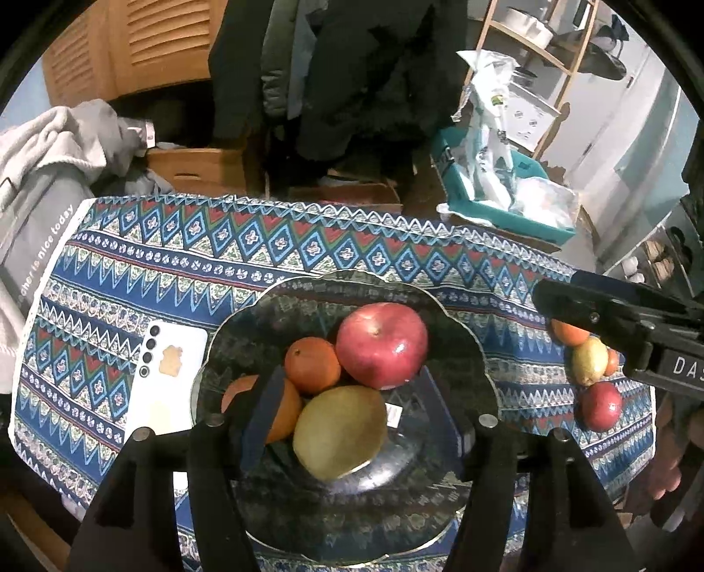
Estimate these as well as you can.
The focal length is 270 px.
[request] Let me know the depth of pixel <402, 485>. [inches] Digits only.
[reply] 7.7
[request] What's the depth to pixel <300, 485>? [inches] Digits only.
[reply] 7.4
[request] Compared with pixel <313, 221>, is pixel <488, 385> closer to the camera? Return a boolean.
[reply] true
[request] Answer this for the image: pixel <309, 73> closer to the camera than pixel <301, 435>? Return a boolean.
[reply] false
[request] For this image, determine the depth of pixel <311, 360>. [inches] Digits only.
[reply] 8.1
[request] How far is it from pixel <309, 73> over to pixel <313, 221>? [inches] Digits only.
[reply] 10.6
